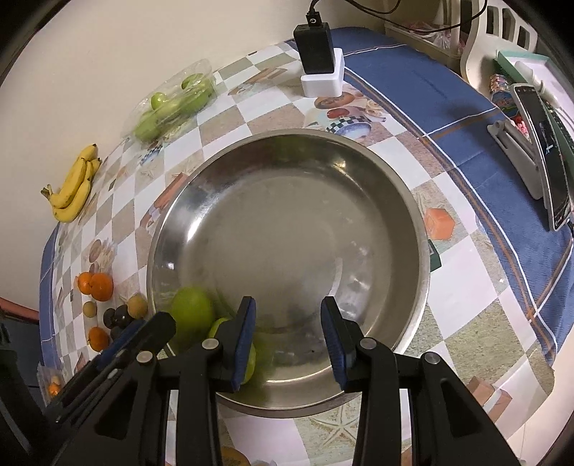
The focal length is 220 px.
The distance between the lens and the spot at (284, 362) is 156 mm.
In this photo, of the spot at (328, 337) and the spot at (391, 112), the more distant one is the spot at (391, 112).
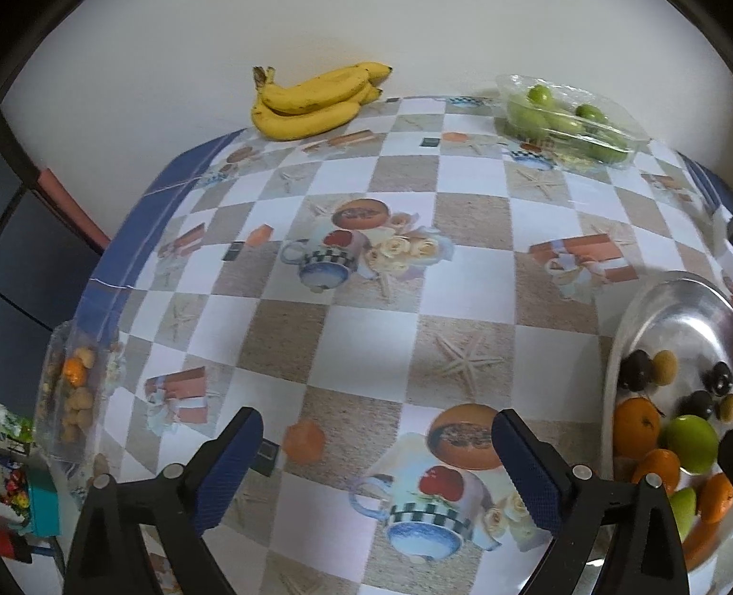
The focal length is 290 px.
The distance between the lens and the spot at (322, 425) is 172 mm.
In this photo, of the spot at (418, 538) and the spot at (508, 157), the more distant one is the spot at (508, 157).
